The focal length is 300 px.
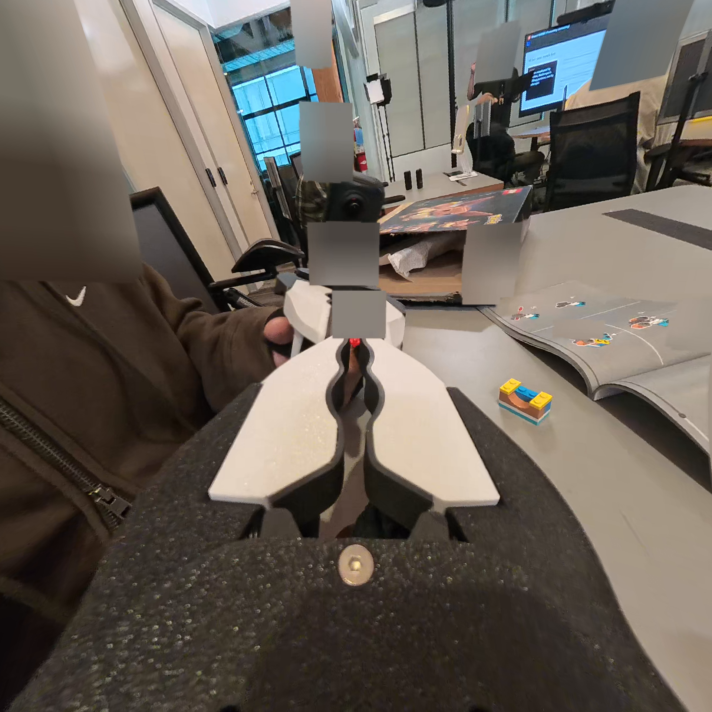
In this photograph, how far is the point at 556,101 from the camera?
4437 millimetres

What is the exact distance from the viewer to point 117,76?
2.099 m

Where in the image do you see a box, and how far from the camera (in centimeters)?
(454, 216), 49.5 centimeters

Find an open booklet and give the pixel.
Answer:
(616, 346)

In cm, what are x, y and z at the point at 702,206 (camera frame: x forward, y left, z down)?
(49.4, -57.4, -24.8)

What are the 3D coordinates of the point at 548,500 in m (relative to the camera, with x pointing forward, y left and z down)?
(0.065, -0.042, 0.031)

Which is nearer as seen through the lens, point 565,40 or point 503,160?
point 503,160

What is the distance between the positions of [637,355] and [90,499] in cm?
41.3

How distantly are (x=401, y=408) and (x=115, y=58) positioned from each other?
3369 millimetres

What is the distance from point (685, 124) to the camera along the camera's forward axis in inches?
53.85

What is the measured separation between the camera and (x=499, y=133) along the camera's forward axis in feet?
10.714

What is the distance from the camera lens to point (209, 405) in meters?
0.345

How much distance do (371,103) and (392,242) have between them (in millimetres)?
5102

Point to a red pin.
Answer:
(354, 343)

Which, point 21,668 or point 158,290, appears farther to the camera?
point 158,290

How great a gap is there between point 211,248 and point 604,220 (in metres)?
3.011

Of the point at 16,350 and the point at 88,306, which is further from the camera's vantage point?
the point at 88,306

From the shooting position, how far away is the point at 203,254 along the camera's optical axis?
2676mm

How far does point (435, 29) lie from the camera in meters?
4.611

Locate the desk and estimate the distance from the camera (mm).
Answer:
(623, 519), 166 mm

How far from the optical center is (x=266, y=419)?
83 mm
